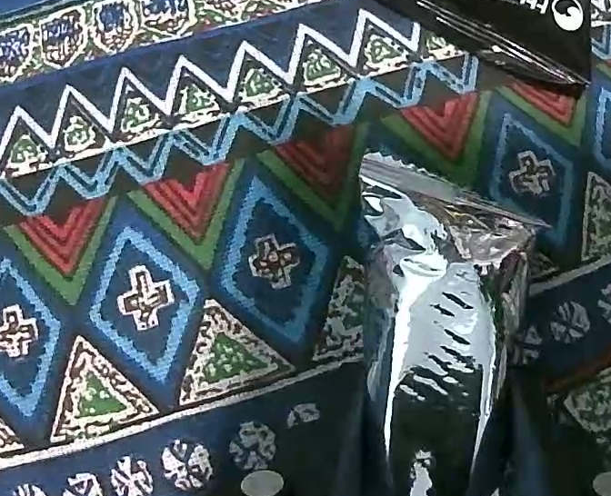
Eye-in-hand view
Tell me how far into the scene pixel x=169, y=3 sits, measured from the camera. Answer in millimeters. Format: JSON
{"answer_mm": 156}
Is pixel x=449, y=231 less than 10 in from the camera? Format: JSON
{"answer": true}
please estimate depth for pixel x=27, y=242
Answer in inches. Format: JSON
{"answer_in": 5.2}
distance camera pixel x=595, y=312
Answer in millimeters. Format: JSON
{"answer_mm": 129}
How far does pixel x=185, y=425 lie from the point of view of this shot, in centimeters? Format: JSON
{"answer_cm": 12.3}
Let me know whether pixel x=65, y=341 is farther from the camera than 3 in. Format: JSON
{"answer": true}
